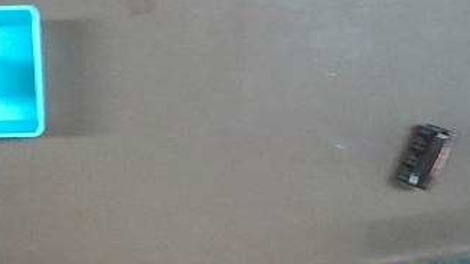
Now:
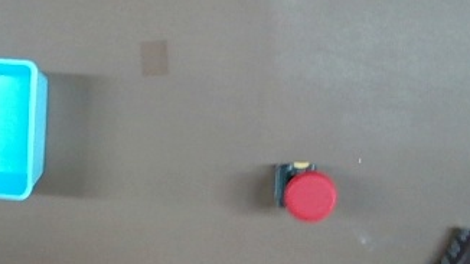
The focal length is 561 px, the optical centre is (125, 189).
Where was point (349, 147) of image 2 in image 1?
[320, 63]
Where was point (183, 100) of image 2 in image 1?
[169, 34]
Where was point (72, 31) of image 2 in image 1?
out of view
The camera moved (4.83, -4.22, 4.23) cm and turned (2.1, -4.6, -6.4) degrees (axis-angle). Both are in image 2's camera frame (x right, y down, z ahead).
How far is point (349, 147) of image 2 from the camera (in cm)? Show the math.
In image 1: (320, 63)
Lens distortion: small
Corrected for the turn = (320, 63) rotated by (-2.1, 4.6, 6.4) degrees = (383, 106)
Shift in y = 106 - 147 = -41 px
Pixels from centre = 106 - 189 = -83 px
Depth = (focal length * move down - pixels from centre * move ahead) / shift = (561 * (-4.22) - (-83) * 4.23) / (-41) = (-2367.42 - (-351.09)) / (-41) = -2016.33 / (-41) = 49.2 cm
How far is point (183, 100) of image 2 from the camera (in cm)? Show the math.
In image 1: (169, 34)
Lens distortion: small
Corrected for the turn = (169, 34) rotated by (-2.1, 4.6, 6.4) degrees = (230, 63)
Shift in x = 230 - 183 = 47 px
Pixels from centre = 230 - 125 = 105 px
Depth = (focal length * move right - pixels from centre * move ahead) / shift = (561 * 4.83 - 105 * 4.23) / 47 = (2709.63 - 444.15) / 47 = 2265.48 / 47 = 48.2 cm
